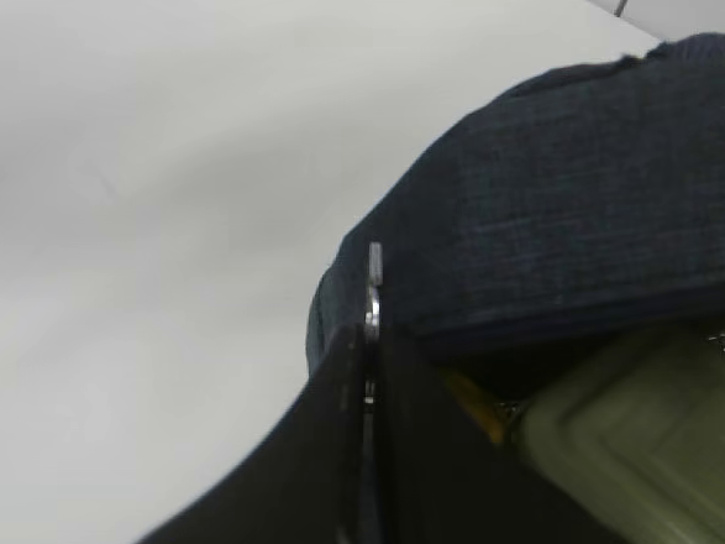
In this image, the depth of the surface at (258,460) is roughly 7.6 centimetres.
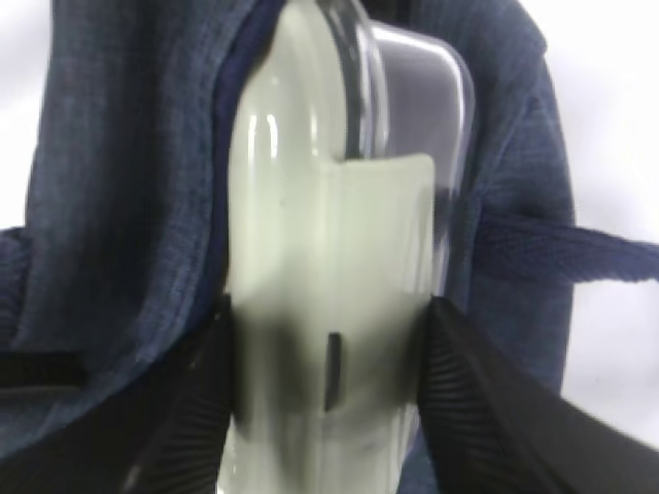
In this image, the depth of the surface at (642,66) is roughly 27.7 centimetres.
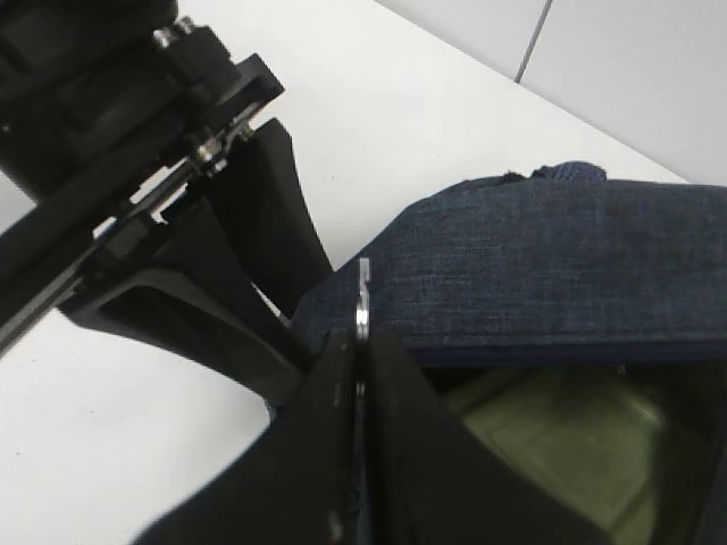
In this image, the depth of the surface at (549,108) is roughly 57.0 centimetres.
